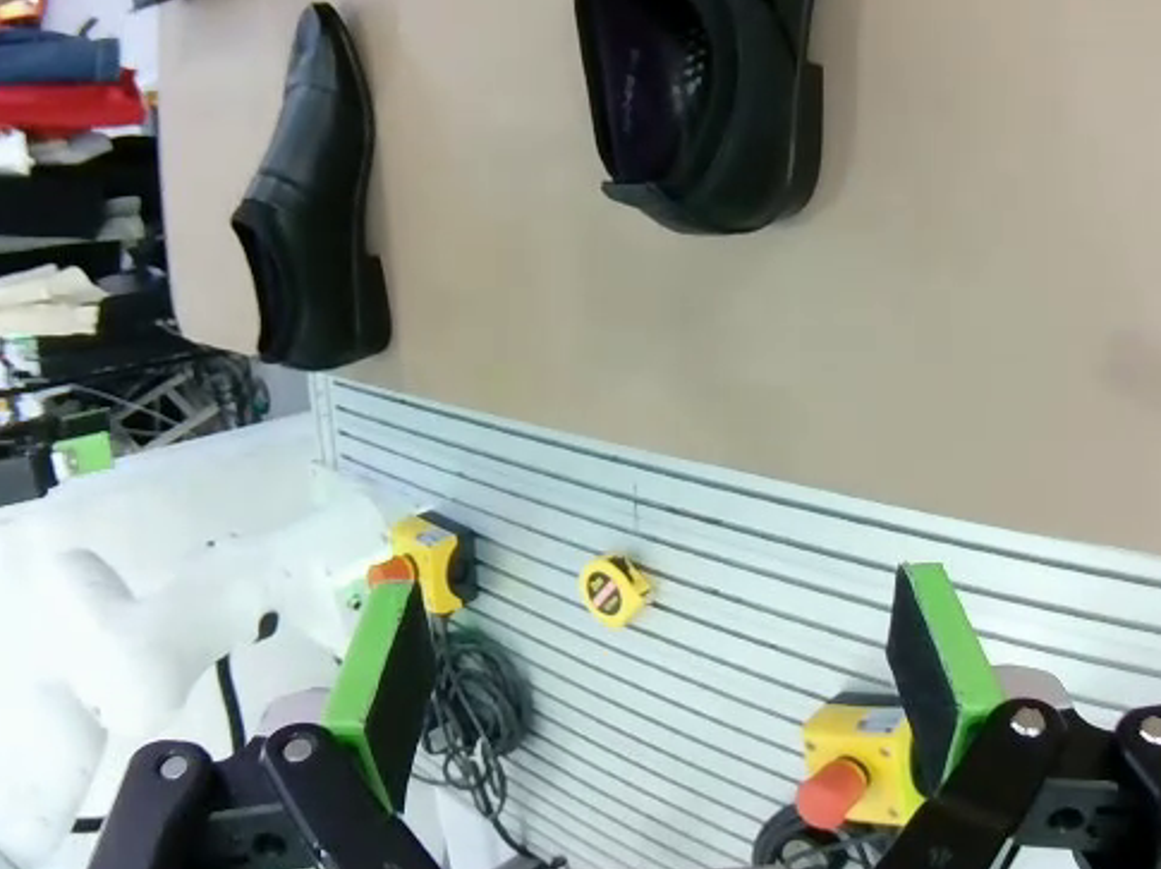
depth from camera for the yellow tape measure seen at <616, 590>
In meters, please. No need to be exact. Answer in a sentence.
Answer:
In this image, the depth of the yellow tape measure seen at <616, 590> is roughly 0.70 m.
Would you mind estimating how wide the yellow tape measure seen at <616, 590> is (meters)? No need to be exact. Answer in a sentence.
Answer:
A gripper closing on the yellow tape measure seen at <616, 590> needs an opening of about 0.06 m.
